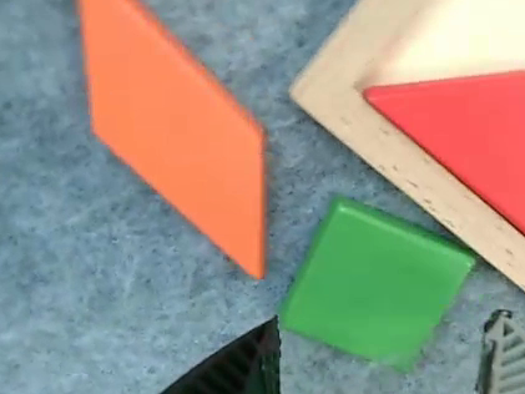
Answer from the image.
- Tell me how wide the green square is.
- 36mm
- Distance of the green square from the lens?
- 133mm
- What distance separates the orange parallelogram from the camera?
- 115mm
